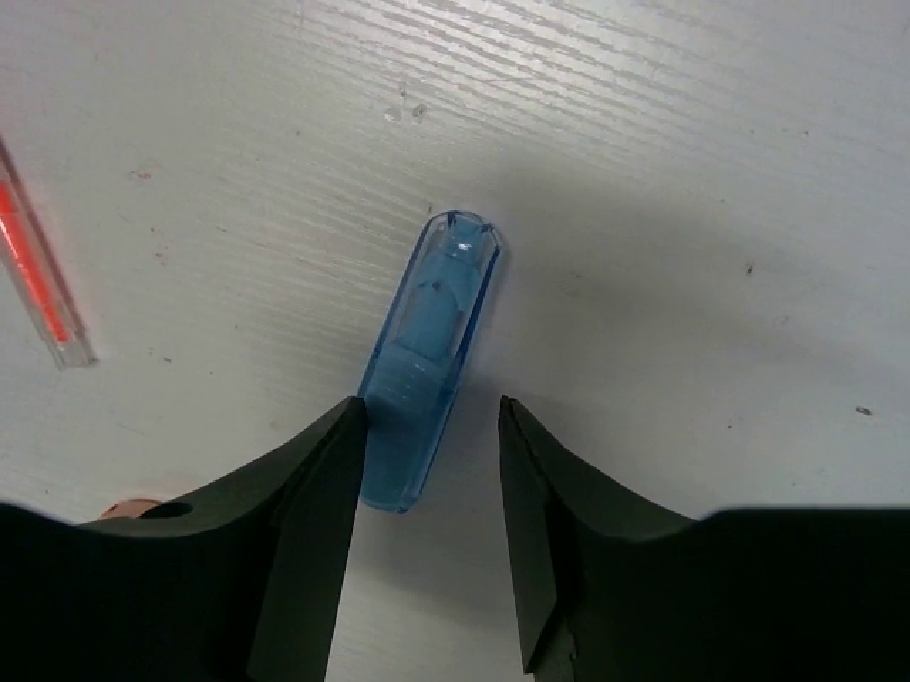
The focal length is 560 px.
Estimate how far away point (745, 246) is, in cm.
13.7
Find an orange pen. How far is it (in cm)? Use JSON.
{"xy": [30, 263], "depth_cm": 15.5}
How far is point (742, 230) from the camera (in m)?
0.136
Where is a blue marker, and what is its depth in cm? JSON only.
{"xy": [413, 377], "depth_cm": 14.2}
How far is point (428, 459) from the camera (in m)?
0.153
